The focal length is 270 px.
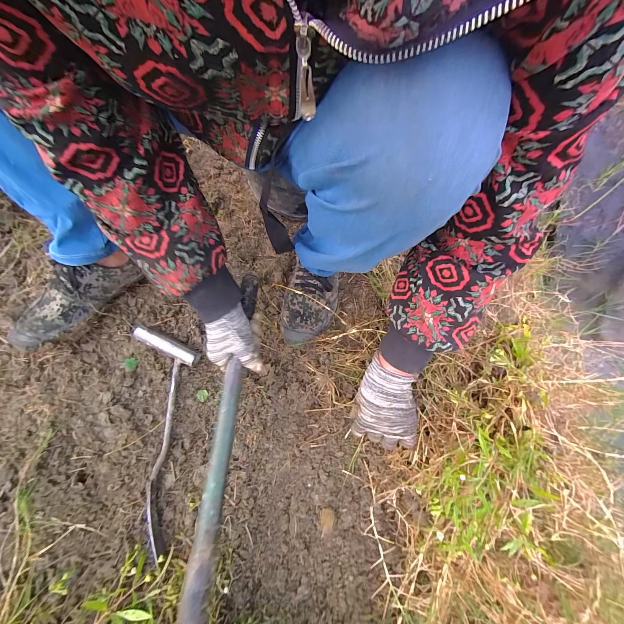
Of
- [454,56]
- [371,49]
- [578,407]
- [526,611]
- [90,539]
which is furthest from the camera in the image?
[578,407]

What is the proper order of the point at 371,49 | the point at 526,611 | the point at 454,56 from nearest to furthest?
the point at 371,49, the point at 454,56, the point at 526,611

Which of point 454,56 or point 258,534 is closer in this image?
point 454,56

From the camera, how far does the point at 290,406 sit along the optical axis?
45.2 cm

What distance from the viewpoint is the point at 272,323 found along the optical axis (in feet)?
1.658

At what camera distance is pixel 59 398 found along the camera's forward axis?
1.397ft

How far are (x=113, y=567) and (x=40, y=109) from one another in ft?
1.731

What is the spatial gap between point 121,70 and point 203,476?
0.472 meters

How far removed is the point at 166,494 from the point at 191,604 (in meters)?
0.157

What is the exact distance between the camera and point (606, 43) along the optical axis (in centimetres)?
12.4

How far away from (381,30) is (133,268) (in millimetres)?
511

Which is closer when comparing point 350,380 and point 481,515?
point 481,515

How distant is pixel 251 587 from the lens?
0.368 meters

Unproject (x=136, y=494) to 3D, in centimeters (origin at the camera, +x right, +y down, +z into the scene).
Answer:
(-26.1, 27.1, 39.5)

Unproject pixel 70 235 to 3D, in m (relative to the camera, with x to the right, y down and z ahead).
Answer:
(-0.351, -0.111, 0.387)

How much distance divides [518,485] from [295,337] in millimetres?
344

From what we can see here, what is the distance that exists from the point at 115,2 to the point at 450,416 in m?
0.498

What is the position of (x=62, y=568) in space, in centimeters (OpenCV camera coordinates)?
(-33.7, 34.7, 36.0)

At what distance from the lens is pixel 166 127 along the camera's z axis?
278mm

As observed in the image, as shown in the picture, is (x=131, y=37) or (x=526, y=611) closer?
(x=131, y=37)

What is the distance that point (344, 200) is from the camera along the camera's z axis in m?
0.209

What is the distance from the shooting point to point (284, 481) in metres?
0.417

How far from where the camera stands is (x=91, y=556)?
0.367 metres
